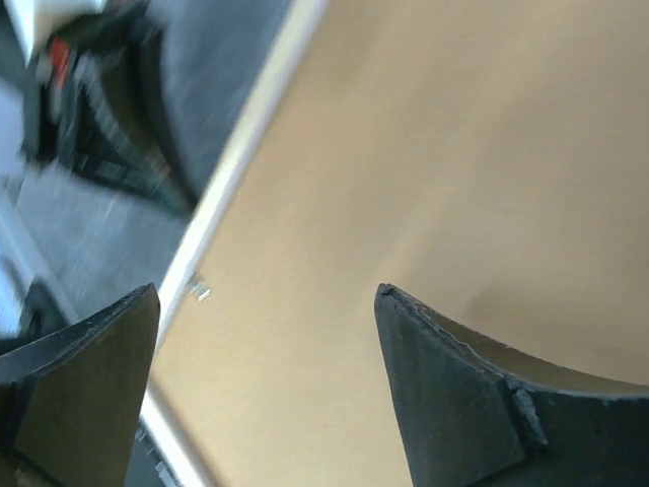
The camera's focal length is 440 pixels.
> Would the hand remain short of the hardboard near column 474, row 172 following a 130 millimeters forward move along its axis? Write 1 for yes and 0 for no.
0
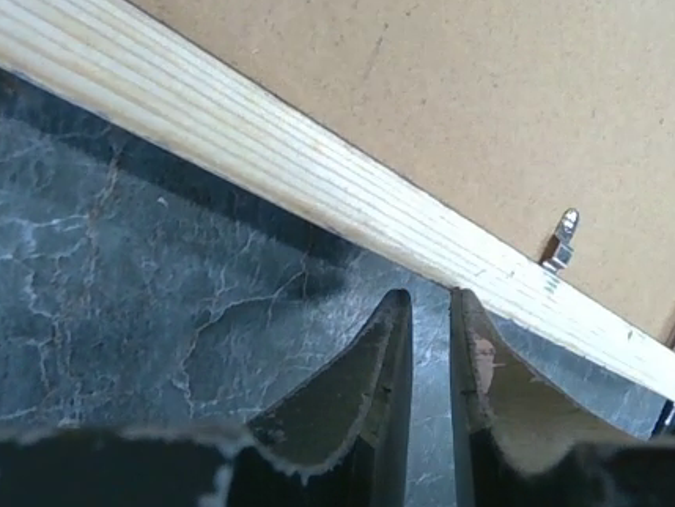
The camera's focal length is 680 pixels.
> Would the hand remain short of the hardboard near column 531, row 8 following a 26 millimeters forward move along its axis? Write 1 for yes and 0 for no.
1
